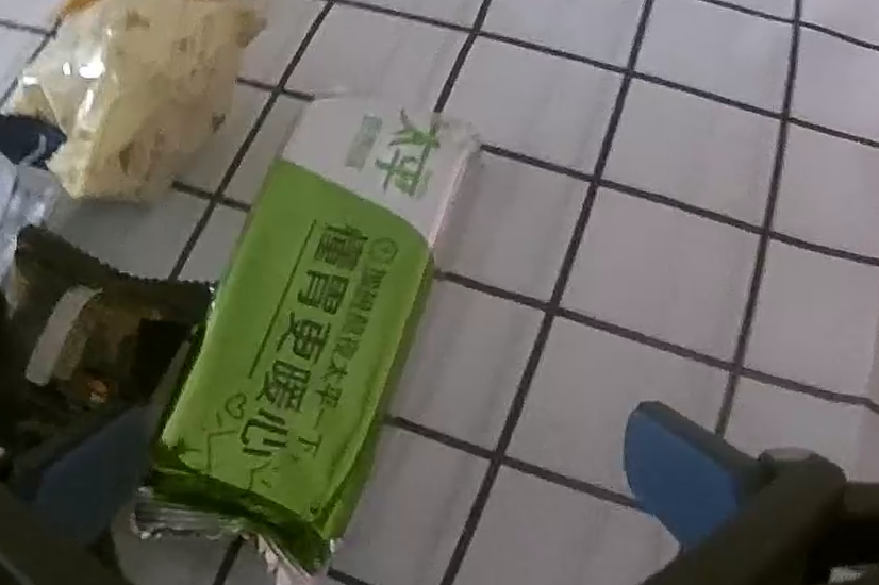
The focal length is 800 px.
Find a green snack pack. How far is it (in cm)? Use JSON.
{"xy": [267, 439], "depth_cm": 15.8}
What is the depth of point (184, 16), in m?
0.194
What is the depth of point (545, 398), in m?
0.176
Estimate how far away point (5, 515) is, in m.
0.071
